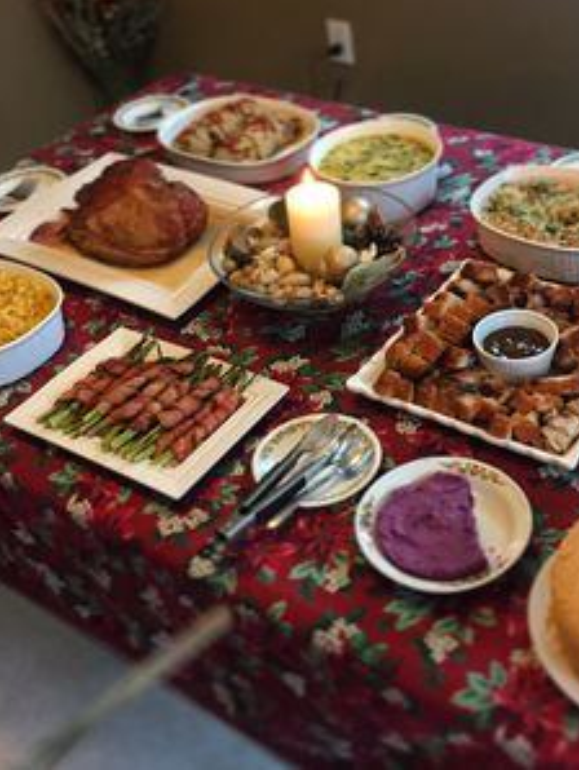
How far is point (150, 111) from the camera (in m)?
2.162
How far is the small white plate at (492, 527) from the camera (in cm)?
120.5
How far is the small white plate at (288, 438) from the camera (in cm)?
131.6
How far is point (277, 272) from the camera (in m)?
1.583
